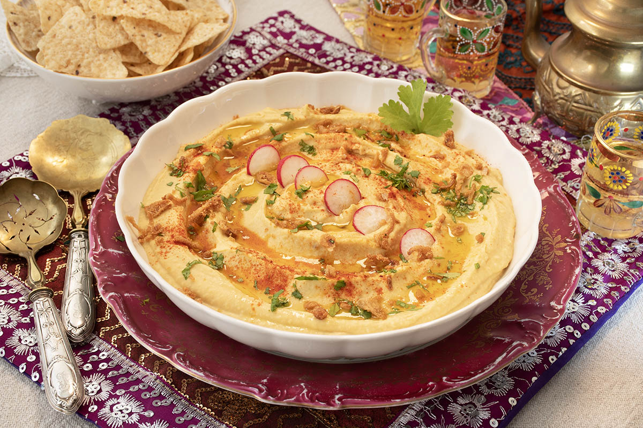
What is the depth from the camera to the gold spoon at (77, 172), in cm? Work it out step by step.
Edge pixels: (113, 124), (69, 339)
Physical span parallel to the image plane ≈ 13.8 cm
Apparent span = √((113 − 69)² + (339 − 124)²) = 219 px
Focal length ≈ 1120 px
Distance = focal length × physical span / apparent span = 1120 × 13.8 / 219 = 70.6 cm
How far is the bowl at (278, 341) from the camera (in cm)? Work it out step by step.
Edge pixels: (114, 214), (541, 214)
Physical span parallel to the image plane ≈ 25.6 cm
Apparent span = 541 − 114 = 427 px
Distance = focal length × physical span / apparent span = 1120 × 25.6 / 427 = 67.1 cm
